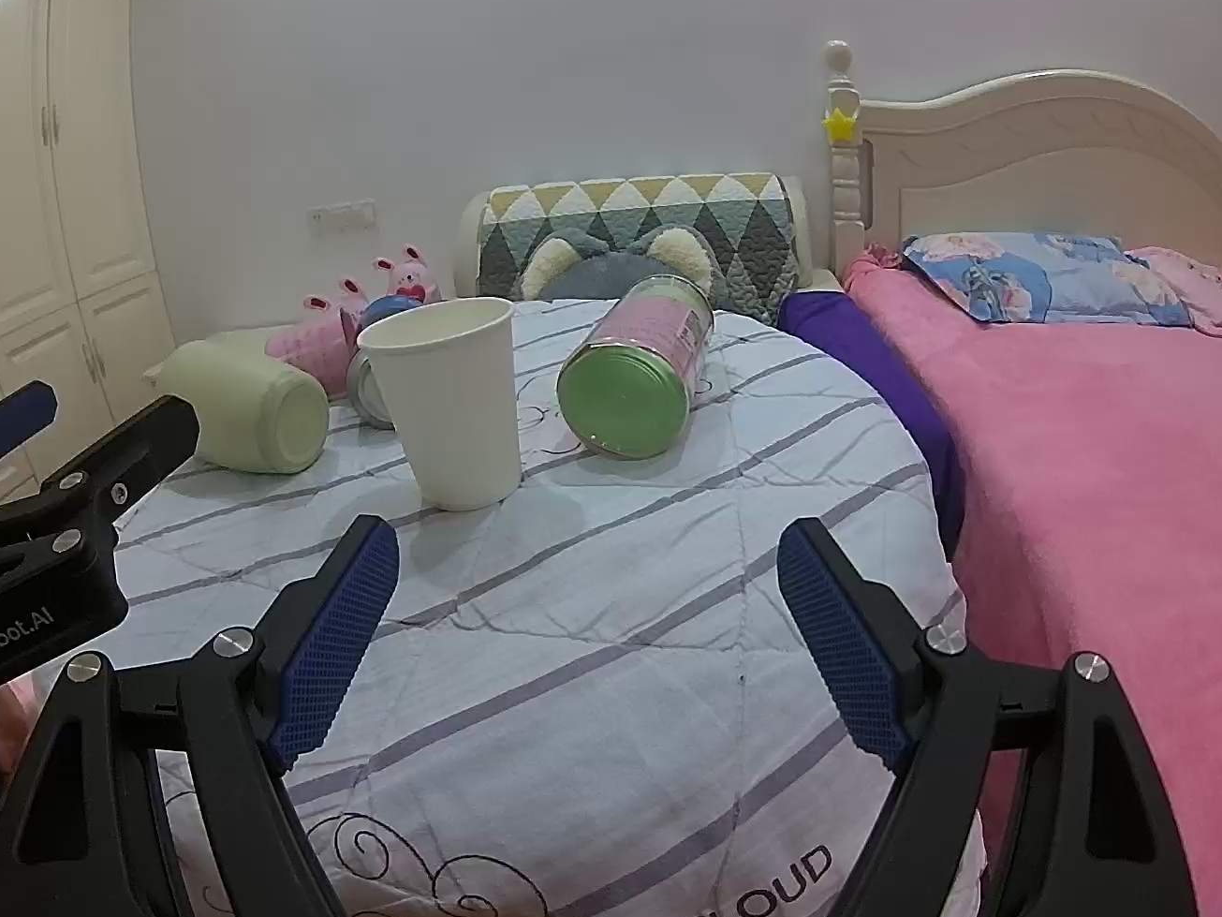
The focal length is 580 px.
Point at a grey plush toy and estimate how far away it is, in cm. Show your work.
Location: (572, 262)
Endpoints: (530, 259), (719, 267)
Size in pixels = sqrt((719 - 530)^2 + (267 - 259)^2) = 189 px
Real size: about 36.5 cm
Distance from the camera = focal length * real size / size in pixels = 580 * 36.5 / 189 = 112.0 cm
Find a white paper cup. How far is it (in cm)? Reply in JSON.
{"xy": [442, 360], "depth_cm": 23.2}
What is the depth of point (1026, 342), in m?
0.720
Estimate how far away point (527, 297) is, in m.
1.101
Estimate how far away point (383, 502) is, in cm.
27.5
